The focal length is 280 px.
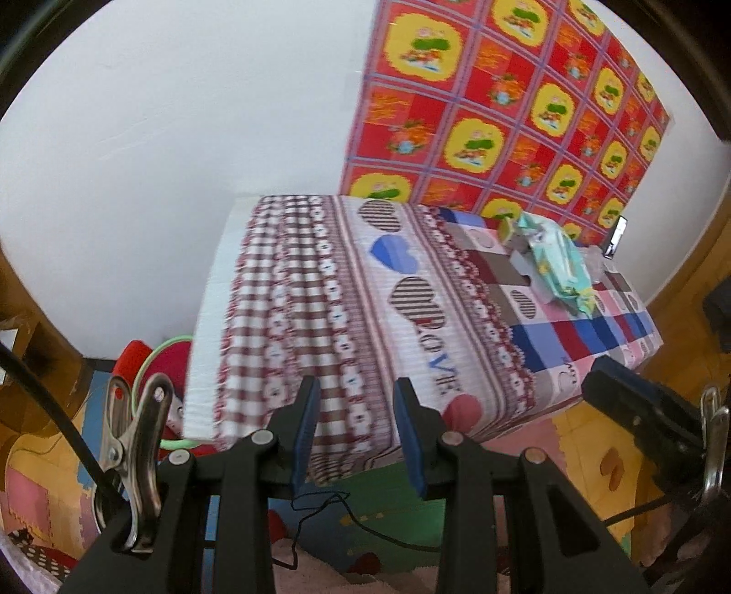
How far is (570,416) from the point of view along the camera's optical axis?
3.600 feet

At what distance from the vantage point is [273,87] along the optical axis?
0.29m

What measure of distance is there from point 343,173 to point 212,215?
10.06 inches

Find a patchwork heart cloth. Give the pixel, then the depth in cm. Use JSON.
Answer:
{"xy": [366, 293], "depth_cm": 34.4}

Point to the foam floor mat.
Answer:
(594, 457)

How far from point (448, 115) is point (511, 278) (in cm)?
29.6

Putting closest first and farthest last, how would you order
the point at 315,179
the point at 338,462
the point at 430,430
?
the point at 430,430
the point at 338,462
the point at 315,179

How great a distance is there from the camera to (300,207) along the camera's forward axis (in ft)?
1.38

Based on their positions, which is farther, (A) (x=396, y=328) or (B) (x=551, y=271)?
(B) (x=551, y=271)

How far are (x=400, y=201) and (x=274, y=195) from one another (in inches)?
9.29

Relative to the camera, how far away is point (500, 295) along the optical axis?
39.2 cm

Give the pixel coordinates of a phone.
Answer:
[615,238]

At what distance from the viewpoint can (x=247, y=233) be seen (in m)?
0.37

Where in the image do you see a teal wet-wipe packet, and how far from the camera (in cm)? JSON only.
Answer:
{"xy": [560, 263], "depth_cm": 37.5}

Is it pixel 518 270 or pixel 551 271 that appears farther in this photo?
pixel 518 270

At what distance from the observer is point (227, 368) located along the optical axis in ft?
0.83

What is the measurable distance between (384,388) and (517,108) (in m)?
0.52

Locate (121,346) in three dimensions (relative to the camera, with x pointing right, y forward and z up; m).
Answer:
(-0.825, 0.735, -0.121)

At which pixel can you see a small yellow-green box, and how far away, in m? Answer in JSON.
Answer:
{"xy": [506, 229], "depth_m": 0.476}

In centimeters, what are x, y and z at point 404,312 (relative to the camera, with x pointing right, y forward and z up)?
(6.1, 33.6, 0.0)

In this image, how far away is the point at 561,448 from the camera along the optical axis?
1.02 meters

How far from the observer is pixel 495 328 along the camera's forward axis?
34.8 centimetres
